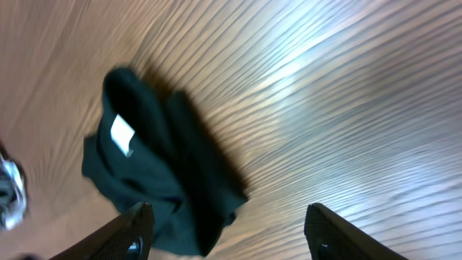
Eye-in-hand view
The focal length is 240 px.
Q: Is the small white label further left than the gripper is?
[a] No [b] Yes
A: b
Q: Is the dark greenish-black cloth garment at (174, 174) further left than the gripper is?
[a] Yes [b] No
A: a
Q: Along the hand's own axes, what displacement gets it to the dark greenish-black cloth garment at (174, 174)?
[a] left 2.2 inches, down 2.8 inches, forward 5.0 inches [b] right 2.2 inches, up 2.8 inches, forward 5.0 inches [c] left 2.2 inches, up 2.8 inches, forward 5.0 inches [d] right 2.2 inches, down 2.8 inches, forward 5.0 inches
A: a
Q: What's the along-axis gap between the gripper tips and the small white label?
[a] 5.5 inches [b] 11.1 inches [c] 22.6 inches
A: a
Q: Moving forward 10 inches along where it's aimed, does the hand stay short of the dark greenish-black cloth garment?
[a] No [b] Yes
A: a
